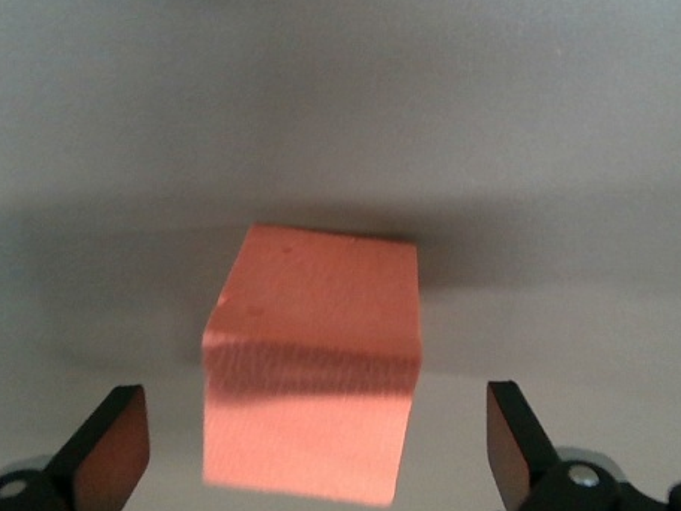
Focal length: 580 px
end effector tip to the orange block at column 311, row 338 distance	0.025 meters.
